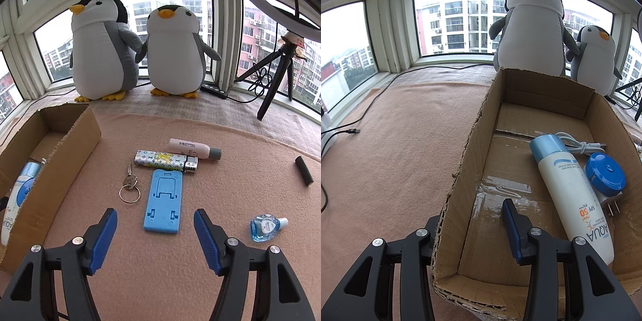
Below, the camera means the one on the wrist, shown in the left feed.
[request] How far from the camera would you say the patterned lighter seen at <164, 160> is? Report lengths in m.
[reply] Roughly 0.192 m from the viewpoint.
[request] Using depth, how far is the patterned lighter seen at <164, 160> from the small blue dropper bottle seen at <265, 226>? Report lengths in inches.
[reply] Straight line: 5.7 in.
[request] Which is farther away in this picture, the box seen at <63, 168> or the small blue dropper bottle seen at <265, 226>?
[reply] The box is farther.
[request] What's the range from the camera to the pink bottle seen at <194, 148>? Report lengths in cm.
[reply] That's 19.0 cm.
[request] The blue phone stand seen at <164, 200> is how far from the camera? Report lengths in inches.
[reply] The depth is 6.6 in.
